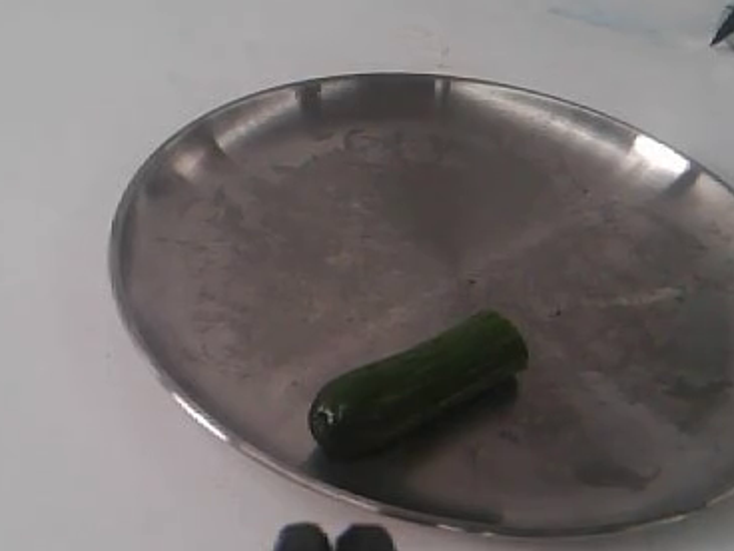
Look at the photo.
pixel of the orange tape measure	No orange tape measure in view.
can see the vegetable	Yes.
